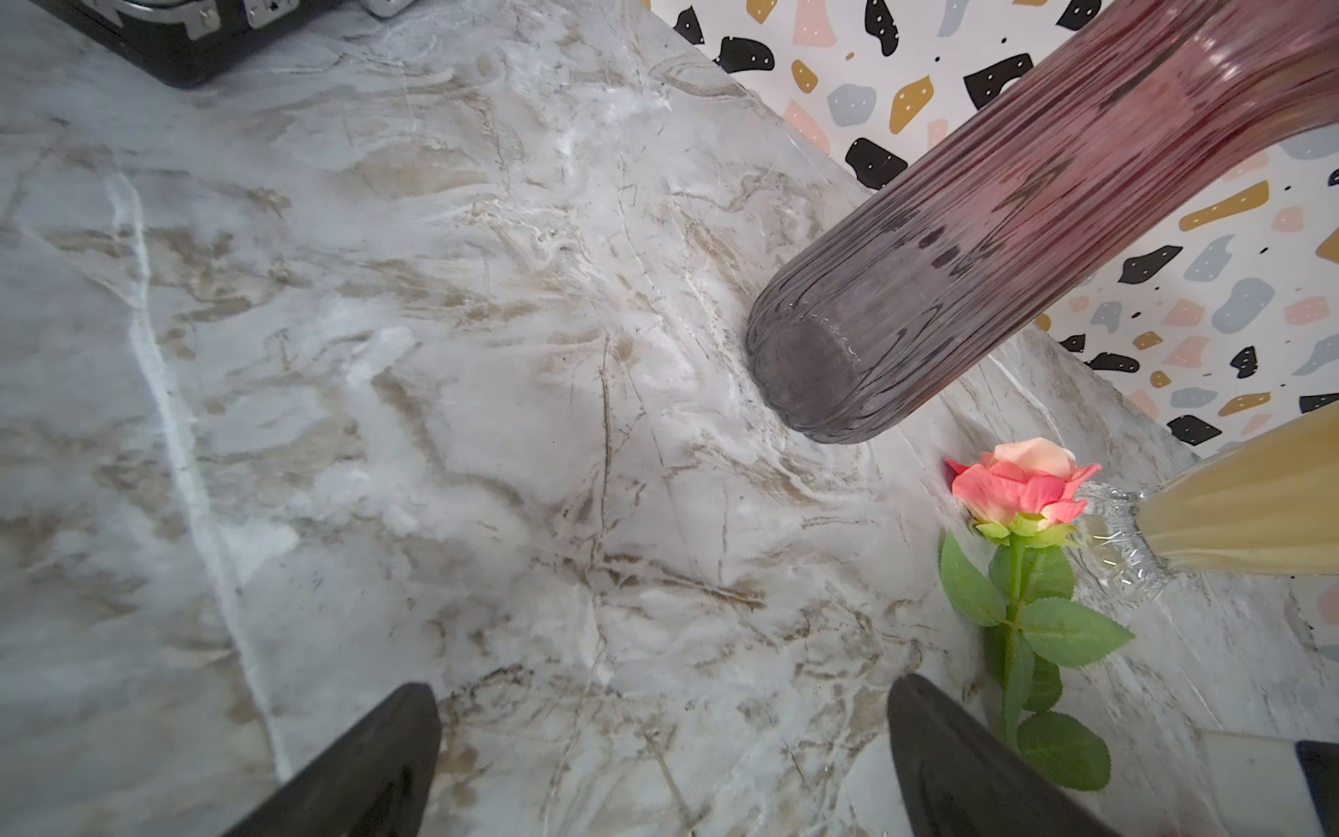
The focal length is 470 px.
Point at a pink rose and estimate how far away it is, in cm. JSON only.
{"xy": [1025, 480], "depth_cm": 28.1}
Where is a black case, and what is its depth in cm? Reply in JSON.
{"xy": [183, 39], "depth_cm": 16.9}
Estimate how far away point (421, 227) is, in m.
0.209
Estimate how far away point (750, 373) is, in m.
0.265
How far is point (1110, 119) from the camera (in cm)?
14.9
